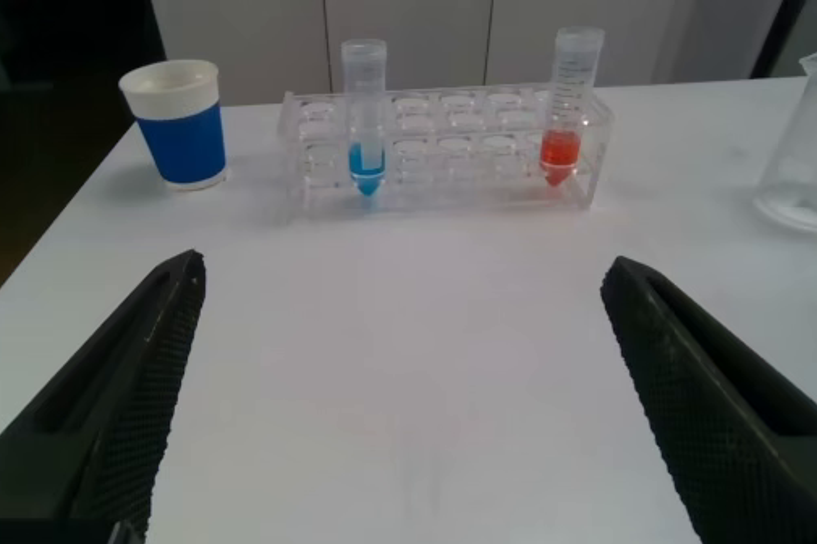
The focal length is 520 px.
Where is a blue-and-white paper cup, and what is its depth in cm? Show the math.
Position in the image: (178, 131)
Edge pixels: (167, 62), (178, 188)
Apparent size = sqrt((178 - 167)^2 + (188 - 62)^2) = 126 px
True size: about 10.6 cm
Distance from the camera = focal length * true size / apparent size = 520 * 10.6 / 126 = 43.7 cm
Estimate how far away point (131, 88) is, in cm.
41.6
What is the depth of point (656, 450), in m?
0.247
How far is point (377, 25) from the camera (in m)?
1.275
